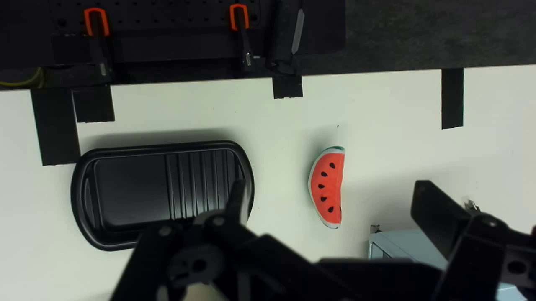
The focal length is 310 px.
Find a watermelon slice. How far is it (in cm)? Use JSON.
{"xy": [328, 188], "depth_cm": 49.9}
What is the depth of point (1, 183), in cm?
42.4
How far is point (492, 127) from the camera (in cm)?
61.4
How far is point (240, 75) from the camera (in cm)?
50.1
